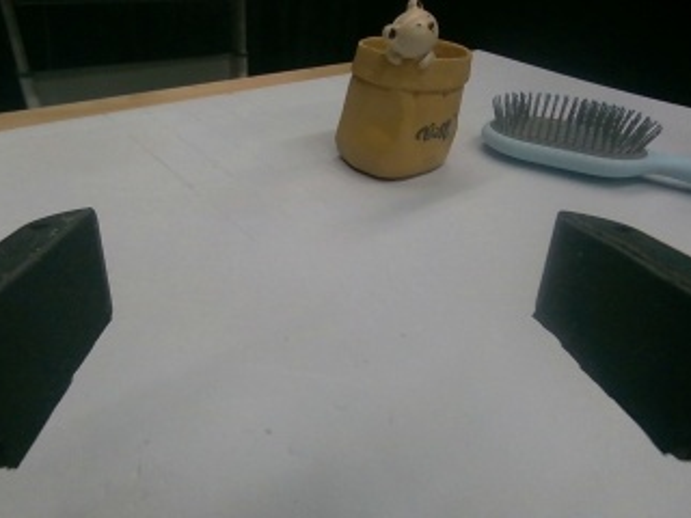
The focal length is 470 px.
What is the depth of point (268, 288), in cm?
21.9
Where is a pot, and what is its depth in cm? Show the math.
Position in the image: (404, 106)
Edges: (385, 177), (412, 62)
Apparent span = √((412 - 385)² + (177 - 62)²) = 118 px
Real span ≈ 7.2 cm
Depth = focal length · real span / apparent span = 470 · 7.2 / 118 = 28.7 cm
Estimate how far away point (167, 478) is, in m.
0.14
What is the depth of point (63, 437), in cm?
15.2
